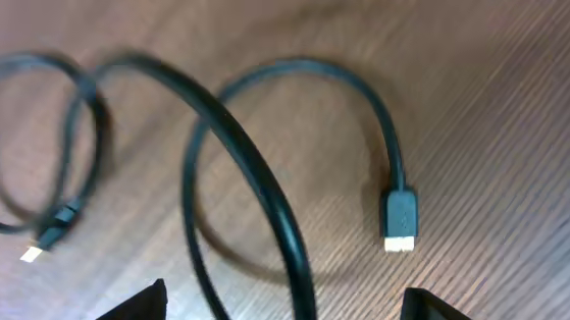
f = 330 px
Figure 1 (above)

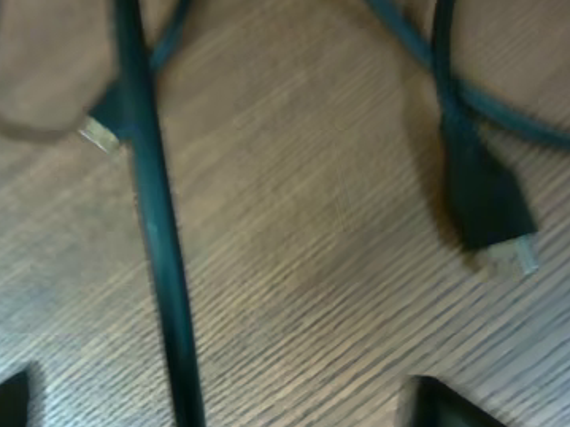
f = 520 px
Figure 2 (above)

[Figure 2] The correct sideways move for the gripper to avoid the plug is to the left.
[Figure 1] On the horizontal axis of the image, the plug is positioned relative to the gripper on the right.
